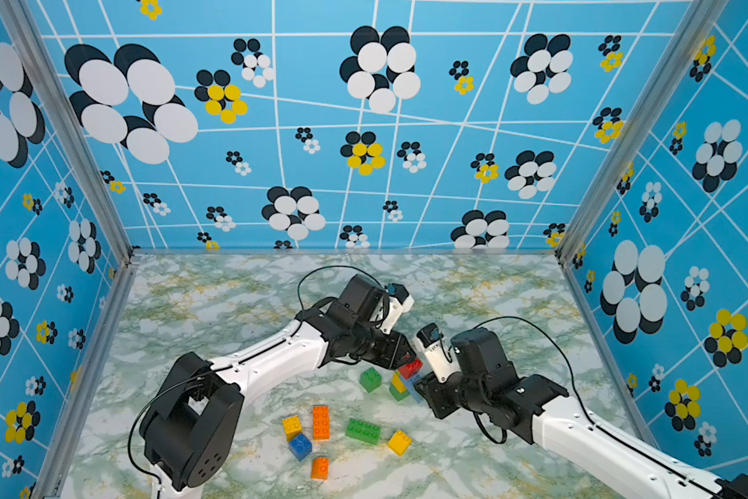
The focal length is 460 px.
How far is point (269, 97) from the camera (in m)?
0.950
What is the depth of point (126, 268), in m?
1.232
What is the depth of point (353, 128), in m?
1.006
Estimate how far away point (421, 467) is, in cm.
87.4
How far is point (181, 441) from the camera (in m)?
0.508
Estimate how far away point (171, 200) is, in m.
1.145
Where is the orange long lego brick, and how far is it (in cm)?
(321, 416), 92.3 cm
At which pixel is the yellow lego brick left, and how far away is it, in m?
(292, 426), 0.888 m
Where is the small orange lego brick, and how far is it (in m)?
(320, 467), 0.849 m
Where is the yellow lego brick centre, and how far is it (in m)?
(399, 443), 0.885 m
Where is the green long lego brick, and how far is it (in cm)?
(357, 429), 90.1 cm
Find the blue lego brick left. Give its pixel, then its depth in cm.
(301, 446), 86.2 cm
